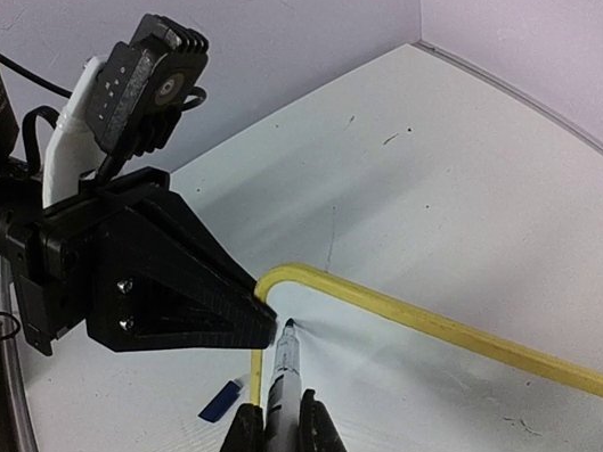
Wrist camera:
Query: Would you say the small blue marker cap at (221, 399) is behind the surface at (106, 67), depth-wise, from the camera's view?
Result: Yep.
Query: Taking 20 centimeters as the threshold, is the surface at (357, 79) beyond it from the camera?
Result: Yep.
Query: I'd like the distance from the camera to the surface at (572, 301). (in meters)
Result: The depth is 0.294 meters.
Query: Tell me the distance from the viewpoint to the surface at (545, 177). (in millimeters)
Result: 379 millimeters from the camera.
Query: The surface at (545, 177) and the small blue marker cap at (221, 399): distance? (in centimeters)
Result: The distance is about 40.0 centimeters.
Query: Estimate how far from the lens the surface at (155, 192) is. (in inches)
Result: Looks like 6.8 inches.
